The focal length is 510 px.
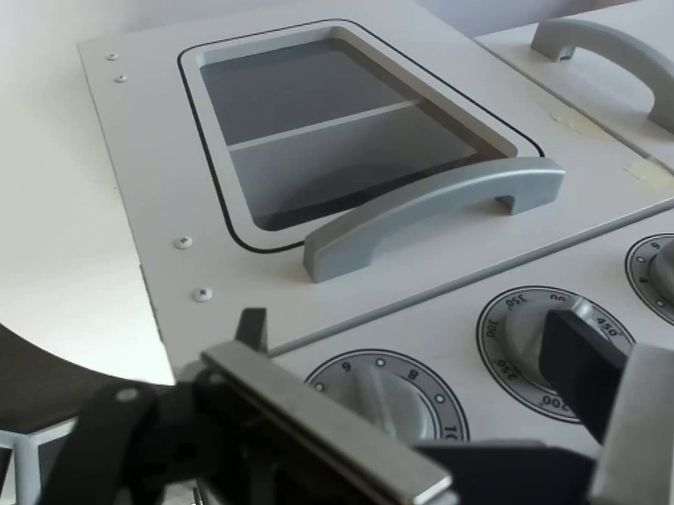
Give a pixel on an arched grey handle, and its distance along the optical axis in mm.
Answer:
(431,199), 210 mm

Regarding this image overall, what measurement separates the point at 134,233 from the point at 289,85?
172 mm

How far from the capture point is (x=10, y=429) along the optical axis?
1.872 meters

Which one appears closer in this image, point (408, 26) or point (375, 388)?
point (375, 388)

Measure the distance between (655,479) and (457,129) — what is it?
0.266 metres

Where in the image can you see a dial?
(429,386)

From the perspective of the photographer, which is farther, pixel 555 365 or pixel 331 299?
pixel 331 299

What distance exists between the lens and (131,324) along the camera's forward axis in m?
0.657

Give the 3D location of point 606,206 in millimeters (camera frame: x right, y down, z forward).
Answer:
(127, -22, 251)

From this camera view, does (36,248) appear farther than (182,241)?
Yes

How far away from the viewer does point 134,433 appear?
9.0 cm

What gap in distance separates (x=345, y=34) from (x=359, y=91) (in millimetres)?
62

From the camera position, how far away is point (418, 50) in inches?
14.07

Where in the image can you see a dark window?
(307, 99)

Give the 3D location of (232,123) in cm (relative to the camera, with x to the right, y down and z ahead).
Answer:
(-6.5, -8.0, 31.6)

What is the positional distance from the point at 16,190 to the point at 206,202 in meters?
0.332

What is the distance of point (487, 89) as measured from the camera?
0.323 m

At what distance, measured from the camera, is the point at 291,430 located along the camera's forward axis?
0.286 ft

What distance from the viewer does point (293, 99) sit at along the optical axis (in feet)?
1.113

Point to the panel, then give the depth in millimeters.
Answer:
[427,327], 201 millimeters

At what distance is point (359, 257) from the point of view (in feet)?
0.700
